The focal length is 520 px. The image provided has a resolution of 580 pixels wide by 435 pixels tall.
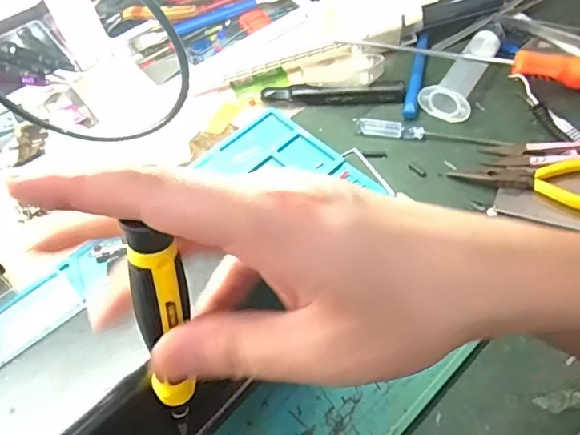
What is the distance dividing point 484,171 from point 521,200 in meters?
0.037

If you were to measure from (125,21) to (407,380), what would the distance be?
0.439 m

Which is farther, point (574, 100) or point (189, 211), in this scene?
point (574, 100)

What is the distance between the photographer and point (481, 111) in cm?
44.3

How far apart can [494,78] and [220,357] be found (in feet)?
1.254

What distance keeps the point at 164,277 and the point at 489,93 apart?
37.1 centimetres

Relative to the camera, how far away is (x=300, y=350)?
0.167 meters

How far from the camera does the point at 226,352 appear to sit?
175mm

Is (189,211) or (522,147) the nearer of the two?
(189,211)

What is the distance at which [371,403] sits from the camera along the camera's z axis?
1.041 feet

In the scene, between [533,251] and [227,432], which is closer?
[533,251]

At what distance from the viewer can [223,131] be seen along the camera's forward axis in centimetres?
45.4

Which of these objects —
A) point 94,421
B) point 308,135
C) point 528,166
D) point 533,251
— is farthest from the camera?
point 308,135

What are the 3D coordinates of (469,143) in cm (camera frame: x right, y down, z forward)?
(14.5, -6.0, 42.4)

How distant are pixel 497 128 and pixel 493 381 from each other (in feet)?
0.691

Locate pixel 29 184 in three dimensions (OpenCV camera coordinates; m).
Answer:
(-0.079, -0.010, 0.157)

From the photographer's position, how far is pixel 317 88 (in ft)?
1.479

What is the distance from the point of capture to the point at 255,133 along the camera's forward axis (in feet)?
1.448

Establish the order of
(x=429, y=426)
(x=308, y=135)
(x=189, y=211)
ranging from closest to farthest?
(x=189, y=211) < (x=429, y=426) < (x=308, y=135)

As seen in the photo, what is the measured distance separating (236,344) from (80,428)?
8.0 cm

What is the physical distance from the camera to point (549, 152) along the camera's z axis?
41.0 centimetres

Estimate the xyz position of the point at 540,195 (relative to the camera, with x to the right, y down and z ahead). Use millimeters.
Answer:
(178, -16, 376)

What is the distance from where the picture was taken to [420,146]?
0.426 m
